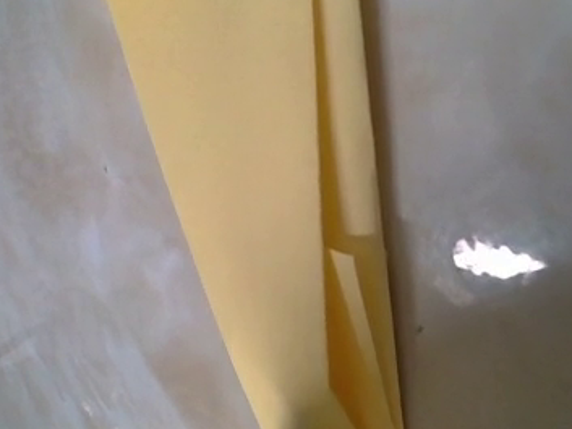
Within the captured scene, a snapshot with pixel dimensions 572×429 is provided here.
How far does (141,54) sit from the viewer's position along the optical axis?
96mm

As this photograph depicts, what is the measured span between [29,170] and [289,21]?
0.105 metres

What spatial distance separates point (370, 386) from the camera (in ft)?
0.247

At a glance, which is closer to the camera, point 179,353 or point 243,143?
point 243,143

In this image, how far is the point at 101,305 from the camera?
0.141 m

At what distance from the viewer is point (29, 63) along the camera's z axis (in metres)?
0.136

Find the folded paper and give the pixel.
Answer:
(237,131)

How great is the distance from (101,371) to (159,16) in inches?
3.77

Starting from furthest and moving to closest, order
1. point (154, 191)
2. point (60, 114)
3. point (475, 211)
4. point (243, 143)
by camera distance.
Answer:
point (60, 114), point (154, 191), point (243, 143), point (475, 211)

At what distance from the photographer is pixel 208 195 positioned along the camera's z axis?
0.091m

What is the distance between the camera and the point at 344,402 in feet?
0.262

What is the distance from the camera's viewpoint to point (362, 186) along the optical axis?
2.72 inches

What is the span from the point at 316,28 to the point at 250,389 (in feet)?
0.184

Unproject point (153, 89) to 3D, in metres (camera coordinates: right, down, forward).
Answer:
(-0.020, -0.019, 0.096)

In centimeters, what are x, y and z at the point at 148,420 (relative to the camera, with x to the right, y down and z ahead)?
(-3.0, 4.5, 13.9)

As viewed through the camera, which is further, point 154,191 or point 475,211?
point 154,191

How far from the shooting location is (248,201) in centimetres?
8.3

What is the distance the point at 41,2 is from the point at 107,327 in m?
0.069
